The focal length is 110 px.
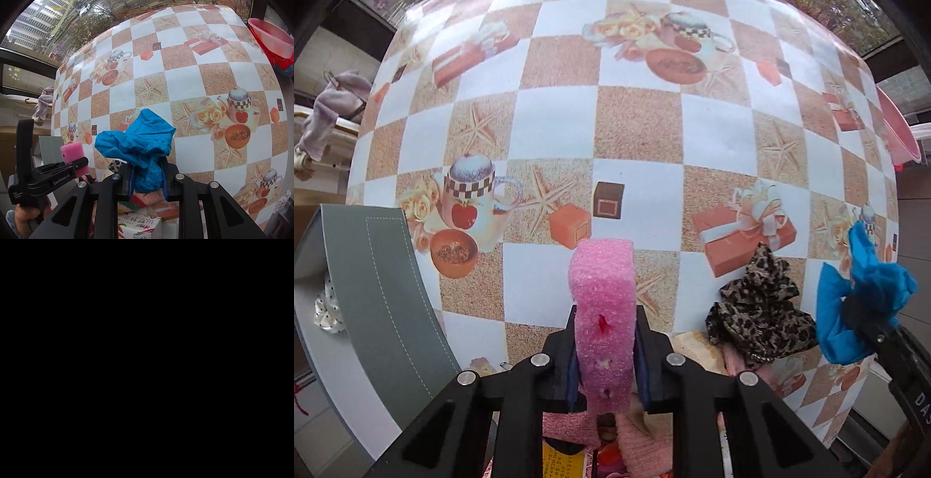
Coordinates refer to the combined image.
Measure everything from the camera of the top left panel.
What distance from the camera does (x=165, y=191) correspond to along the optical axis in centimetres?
7.0

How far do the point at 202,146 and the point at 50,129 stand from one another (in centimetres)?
58.4

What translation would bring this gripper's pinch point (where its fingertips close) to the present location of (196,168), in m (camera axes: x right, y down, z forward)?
(0.080, 0.035, 0.039)

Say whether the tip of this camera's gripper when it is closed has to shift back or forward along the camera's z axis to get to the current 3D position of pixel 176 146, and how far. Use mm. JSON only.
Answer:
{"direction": "forward", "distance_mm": 56}

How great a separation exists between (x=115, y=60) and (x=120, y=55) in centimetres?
1.9

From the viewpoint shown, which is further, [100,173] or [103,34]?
[103,34]

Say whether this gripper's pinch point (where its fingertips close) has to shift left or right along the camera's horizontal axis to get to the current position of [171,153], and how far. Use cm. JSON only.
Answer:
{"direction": "right", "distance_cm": 3.9}

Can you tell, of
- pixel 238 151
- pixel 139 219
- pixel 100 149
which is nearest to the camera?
pixel 100 149

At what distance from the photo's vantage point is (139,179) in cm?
9.4

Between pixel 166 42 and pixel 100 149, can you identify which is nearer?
pixel 100 149

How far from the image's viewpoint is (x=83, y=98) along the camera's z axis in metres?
0.284

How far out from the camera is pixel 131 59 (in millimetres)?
231

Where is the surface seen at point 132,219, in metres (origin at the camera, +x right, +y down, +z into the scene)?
(-0.031, 0.191, 0.169)

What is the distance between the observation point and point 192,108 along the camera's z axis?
0.584ft

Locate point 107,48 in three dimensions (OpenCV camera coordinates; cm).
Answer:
(-12.0, -22.9, 26.3)

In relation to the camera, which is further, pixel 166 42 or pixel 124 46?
pixel 124 46

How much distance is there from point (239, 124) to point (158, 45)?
22.7cm

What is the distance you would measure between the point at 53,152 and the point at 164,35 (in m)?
0.458

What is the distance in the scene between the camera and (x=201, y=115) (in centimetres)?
17.2

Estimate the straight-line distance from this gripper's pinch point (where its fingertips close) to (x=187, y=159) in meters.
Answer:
0.083

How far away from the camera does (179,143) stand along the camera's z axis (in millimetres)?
183

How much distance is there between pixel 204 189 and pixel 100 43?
425 millimetres

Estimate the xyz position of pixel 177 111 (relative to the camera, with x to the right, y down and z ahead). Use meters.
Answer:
(0.051, -0.023, 0.187)

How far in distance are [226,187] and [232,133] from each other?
95 millimetres

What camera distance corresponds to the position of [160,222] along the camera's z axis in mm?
168

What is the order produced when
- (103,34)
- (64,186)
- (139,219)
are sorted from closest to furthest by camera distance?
1. (139,219)
2. (64,186)
3. (103,34)

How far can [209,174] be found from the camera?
0.159 meters
